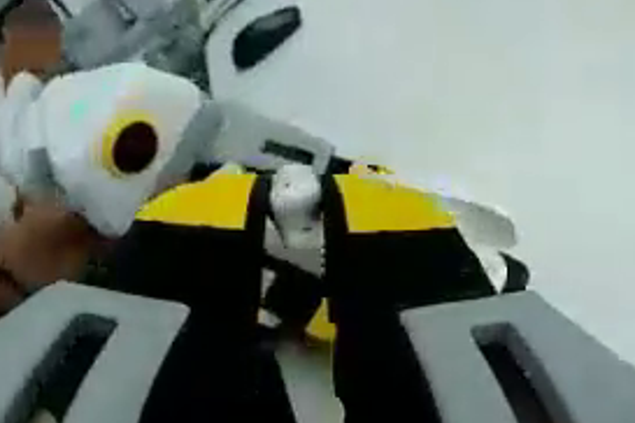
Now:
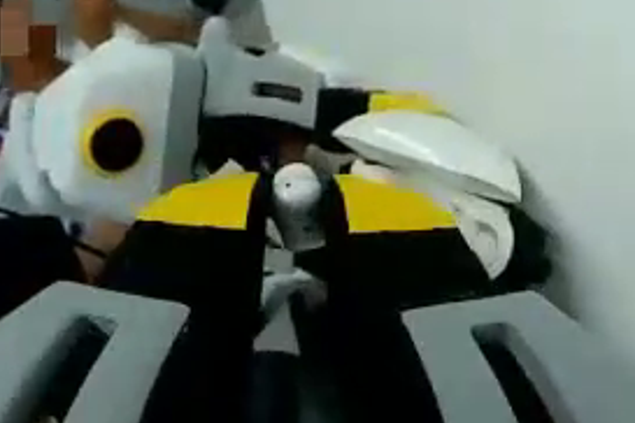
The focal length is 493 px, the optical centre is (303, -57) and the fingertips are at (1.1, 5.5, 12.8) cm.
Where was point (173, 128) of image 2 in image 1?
[177, 155]
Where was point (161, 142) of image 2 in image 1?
[165, 163]
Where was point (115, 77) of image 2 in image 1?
[150, 86]
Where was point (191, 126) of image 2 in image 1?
[195, 160]
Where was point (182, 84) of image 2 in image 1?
[200, 118]
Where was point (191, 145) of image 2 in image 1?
[185, 175]
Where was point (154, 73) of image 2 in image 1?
[181, 97]
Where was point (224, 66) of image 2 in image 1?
[235, 120]
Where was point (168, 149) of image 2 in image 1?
[168, 171]
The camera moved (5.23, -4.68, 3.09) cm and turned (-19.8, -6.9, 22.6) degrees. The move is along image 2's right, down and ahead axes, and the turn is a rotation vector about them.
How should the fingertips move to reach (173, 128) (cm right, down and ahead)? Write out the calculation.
In image 1: (177, 155)
Lens distortion: significant, but it mostly cancels in the depth
Corrected for the turn = (177, 155) rotated by (19.8, 6.9, -22.6) degrees = (296, -8)
Disparity in y = -8 − 128 = -136 px
Pixels from centre = -8 − (-57) = 49 px
Depth = (focal length × move down − pixels from centre × move ahead) ÷ disparity = (493 × (-4.68) − 49 × 3.09) ÷ (-136) = (-2307.24 − 151.41) ÷ (-136) = -2458.65 ÷ (-136) = 18.1 cm
Right of the camera ≈ -5.1 cm
Down from the camera ≈ 7.4 cm
Offset = (right, down, depth) − fingertips = (-5.1, 7.4, 18.1) − (1.1, 5.5, 12.8) = (-6.2, 1.9, 5.3) cm
If I closed now, would that point be between the fingertips? no
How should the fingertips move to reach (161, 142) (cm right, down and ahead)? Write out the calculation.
In image 1: (165, 163)
Lens distortion: significant, but it mostly cancels in the depth
Corrected for the turn = (165, 163) rotated by (19.8, 6.9, -22.6) degrees = (289, 2)
Disparity in y = 2 − 142 = -140 px
Pixels from centre = 2 − (-57) = 59 px
Depth = (focal length × move down − pixels from centre × move ahead) ÷ disparity = (493 × (-4.68) − 59 × 3.09) ÷ (-140) = (-2307.24 − 182.31) ÷ (-140) = -2489.55 ÷ (-140) = 17.8 cm
Right of the camera ≈ -5.6 cm
Down from the camera ≈ 7.9 cm
Offset = (right, down, depth) − fingertips = (-5.6, 7.9, 17.8) − (1.1, 5.5, 12.8) = (-6.7, 2.4, 5.0) cm
If I closed now, would that point be between the fingertips? no
